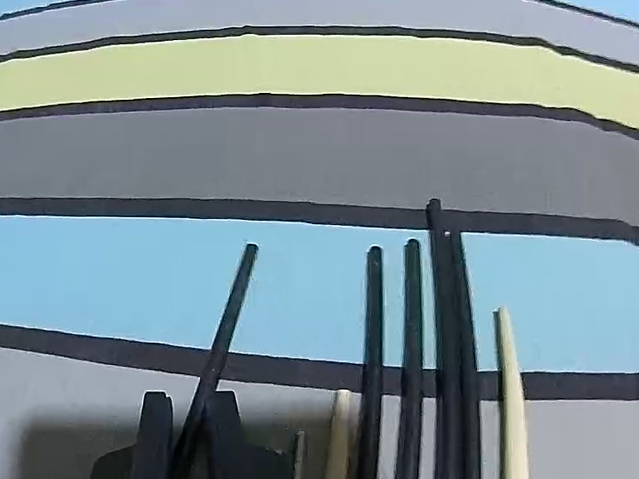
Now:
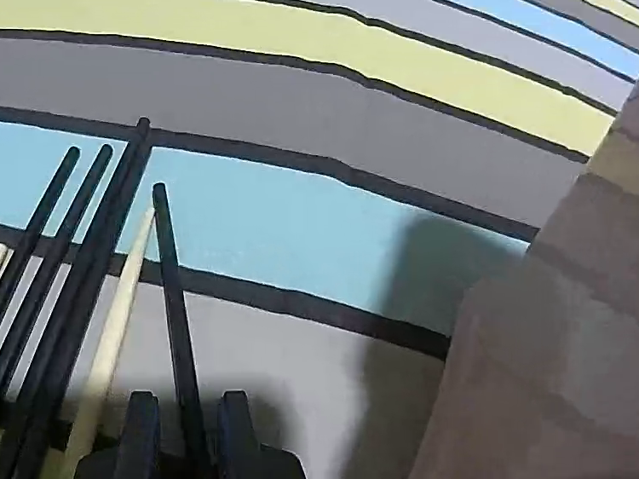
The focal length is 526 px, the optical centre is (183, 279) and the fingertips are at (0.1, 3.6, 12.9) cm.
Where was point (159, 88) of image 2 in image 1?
[415, 157]
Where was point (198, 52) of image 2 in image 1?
[435, 108]
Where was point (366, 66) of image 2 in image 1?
[591, 106]
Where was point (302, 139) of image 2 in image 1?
[580, 201]
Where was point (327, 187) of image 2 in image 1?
[623, 251]
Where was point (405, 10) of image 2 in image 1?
[578, 31]
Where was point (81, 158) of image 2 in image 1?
[387, 260]
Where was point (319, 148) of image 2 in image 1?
[600, 210]
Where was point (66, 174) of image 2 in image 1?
[378, 283]
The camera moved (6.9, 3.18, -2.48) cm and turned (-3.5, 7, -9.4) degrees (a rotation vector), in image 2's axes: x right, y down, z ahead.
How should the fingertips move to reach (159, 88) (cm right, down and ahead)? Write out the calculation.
Same point in image 1: (415, 157)
Lens distortion: too large to triangulate
Estimated depth ≈ 17.4 cm
Right of the camera ≈ -0.8 cm
Down from the camera ≈ -6.7 cm
Offset = (right, down, depth) - fingertips = (-0.8, -6.7, 17.4) - (0.1, 3.6, 12.9) = (-0.9, -10.3, 4.5) cm
If I closed now, would that point be between the fingertips? no
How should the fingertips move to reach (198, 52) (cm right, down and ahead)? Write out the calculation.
Same point in image 1: (435, 108)
Lens distortion: too large to triangulate
Estimated depth ≈ 18.5 cm
Right of the camera ≈ 0.6 cm
Down from the camera ≈ -8.6 cm
Offset = (right, down, depth) - fingertips = (0.6, -8.6, 18.5) - (0.1, 3.6, 12.9) = (0.5, -12.2, 5.6) cm
If I closed now, would that point be between the fingertips? no
